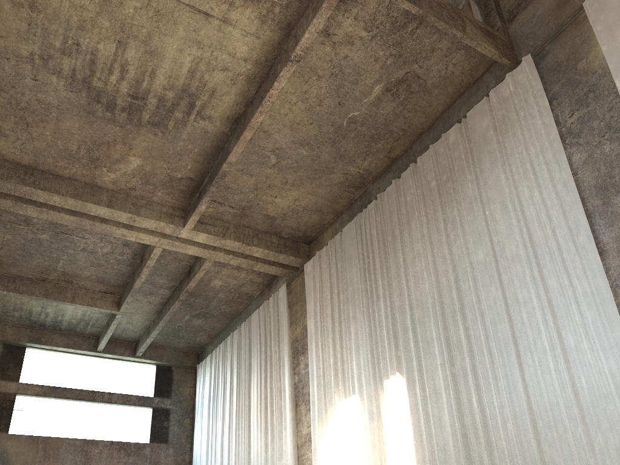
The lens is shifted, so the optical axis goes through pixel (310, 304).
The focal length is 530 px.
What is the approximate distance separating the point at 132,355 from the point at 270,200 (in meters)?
10.5

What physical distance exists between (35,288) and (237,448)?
7805mm

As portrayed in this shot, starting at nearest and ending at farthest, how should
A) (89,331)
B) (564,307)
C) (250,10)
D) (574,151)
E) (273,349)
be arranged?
(564,307), (574,151), (250,10), (273,349), (89,331)

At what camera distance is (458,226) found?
9610 millimetres

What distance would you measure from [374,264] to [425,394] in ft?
11.1

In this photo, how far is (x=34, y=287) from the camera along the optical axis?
52.9 ft

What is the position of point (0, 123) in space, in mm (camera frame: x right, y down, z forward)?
(-6183, -3613, 10643)

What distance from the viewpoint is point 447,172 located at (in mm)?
10194

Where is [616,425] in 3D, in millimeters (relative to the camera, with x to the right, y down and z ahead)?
(3730, 1473, 6485)

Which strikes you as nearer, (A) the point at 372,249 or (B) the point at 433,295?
(B) the point at 433,295

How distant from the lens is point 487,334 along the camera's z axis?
8579mm

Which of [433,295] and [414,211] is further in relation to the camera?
[414,211]

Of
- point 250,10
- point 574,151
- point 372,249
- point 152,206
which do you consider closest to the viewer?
point 574,151

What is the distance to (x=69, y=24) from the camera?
8.82 meters

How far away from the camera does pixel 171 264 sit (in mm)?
15742

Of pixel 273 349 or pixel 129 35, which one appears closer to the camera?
pixel 129 35

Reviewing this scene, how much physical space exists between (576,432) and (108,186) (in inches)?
427

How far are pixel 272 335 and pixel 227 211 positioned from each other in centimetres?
408

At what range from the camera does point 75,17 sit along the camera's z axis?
871 cm

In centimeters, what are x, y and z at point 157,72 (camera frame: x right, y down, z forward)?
(-280, -423, 973)

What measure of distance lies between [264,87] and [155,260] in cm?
636

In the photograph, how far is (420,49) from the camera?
9.53 m

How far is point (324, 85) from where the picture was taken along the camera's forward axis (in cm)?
1016
